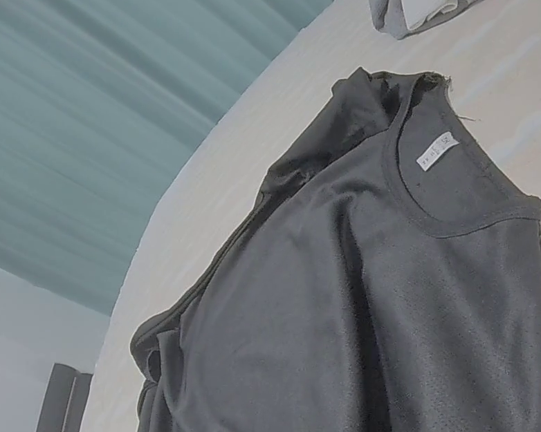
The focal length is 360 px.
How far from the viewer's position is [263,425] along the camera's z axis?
224 millimetres

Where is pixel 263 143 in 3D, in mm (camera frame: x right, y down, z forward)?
(-14, -124, 645)

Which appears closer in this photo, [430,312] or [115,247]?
[430,312]

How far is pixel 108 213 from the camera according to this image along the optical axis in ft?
7.018

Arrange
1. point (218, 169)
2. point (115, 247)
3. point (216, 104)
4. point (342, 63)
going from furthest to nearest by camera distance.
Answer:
point (115, 247) → point (216, 104) → point (218, 169) → point (342, 63)

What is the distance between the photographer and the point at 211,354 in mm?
357

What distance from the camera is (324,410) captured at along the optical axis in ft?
0.603

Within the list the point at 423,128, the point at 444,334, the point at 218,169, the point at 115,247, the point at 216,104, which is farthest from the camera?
the point at 115,247

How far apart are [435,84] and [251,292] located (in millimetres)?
252

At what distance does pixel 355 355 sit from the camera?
187 millimetres

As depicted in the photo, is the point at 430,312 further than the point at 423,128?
No

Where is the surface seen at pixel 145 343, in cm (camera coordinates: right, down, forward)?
(-18.3, 16.7, 49.7)

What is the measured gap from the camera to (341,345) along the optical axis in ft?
0.662

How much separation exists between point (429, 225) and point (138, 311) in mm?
787

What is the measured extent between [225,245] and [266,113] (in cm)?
40.8

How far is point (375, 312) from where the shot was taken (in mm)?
193

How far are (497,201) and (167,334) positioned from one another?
43.8 centimetres

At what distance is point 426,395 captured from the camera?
132 mm

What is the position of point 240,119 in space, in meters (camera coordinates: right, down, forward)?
(-0.089, -0.266, 1.044)

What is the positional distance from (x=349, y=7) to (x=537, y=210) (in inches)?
35.65

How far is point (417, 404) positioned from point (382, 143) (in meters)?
0.216

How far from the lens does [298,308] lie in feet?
0.874

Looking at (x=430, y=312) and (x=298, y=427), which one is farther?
(x=298, y=427)
